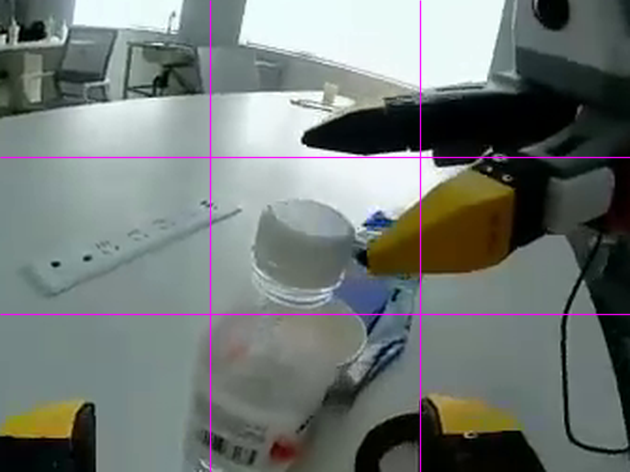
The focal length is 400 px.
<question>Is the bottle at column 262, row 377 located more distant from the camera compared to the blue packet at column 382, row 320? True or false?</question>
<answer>false</answer>
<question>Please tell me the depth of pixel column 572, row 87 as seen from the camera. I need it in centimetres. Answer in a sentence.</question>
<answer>The distance from the camera to pixel column 572, row 87 is 14.4 centimetres.</answer>
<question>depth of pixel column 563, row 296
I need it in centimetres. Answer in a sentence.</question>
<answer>The distance from the camera to pixel column 563, row 296 is 56.2 centimetres.</answer>
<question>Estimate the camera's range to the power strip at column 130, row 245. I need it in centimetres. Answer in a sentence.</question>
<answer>The camera is separated from the power strip at column 130, row 245 by 38.3 centimetres.</answer>
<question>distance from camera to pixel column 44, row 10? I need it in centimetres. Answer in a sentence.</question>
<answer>The z-distance from the camera to pixel column 44, row 10 is 341.6 centimetres.</answer>
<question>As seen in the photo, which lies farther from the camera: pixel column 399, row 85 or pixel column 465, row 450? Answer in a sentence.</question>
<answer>Of pixel column 399, row 85 and pixel column 465, row 450, the one with the larger depth is pixel column 399, row 85.</answer>
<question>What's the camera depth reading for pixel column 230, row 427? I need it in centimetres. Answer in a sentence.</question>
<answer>The camera's distance to pixel column 230, row 427 comes out to 14.3 centimetres.</answer>
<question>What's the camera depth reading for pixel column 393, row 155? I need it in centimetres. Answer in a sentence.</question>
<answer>Pixel column 393, row 155 appears at a camera distance of 106.9 centimetres.</answer>
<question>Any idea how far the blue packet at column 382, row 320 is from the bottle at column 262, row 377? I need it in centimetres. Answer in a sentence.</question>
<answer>Measured in 3D, the distance from the blue packet at column 382, row 320 to the bottle at column 262, row 377 is 26.5 centimetres.</answer>
